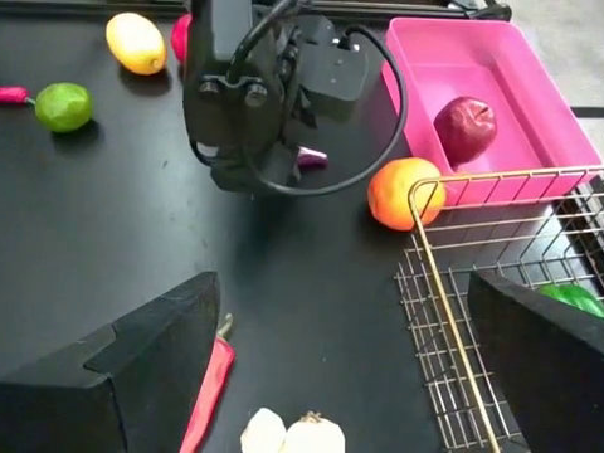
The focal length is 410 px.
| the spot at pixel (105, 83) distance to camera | 19 in |
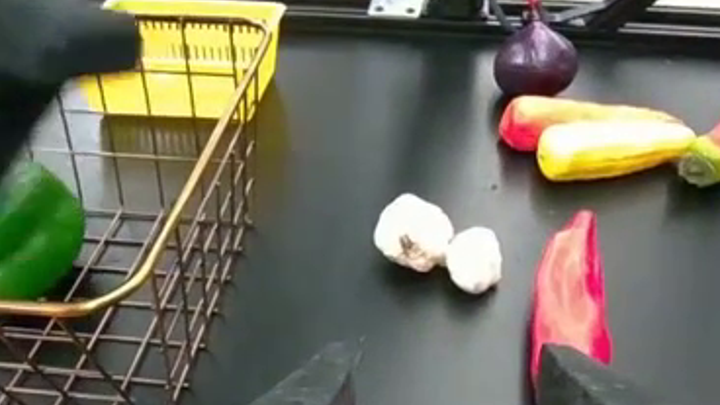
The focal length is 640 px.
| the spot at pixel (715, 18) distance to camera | 24 in |
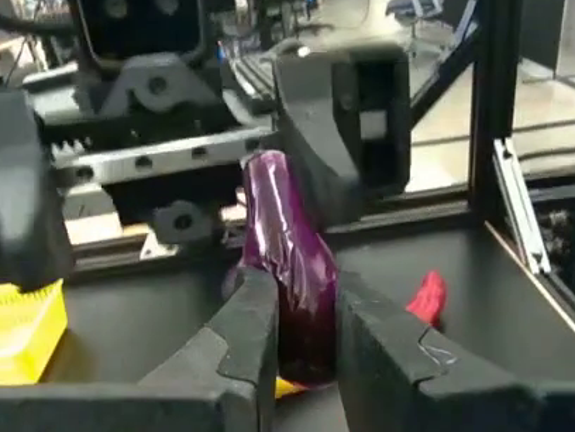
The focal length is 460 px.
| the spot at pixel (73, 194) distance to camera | 7 in |
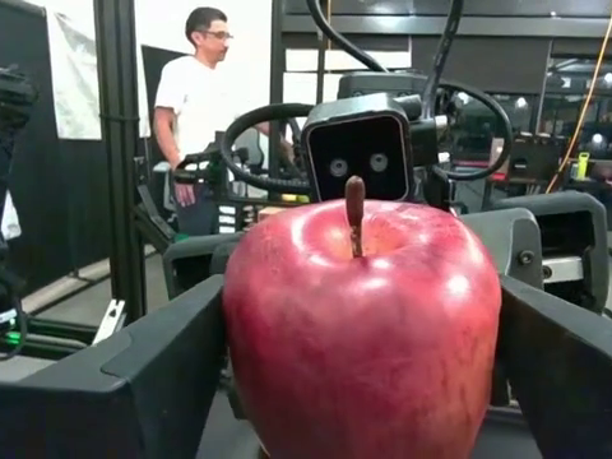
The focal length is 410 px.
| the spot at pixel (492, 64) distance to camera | 159 in |
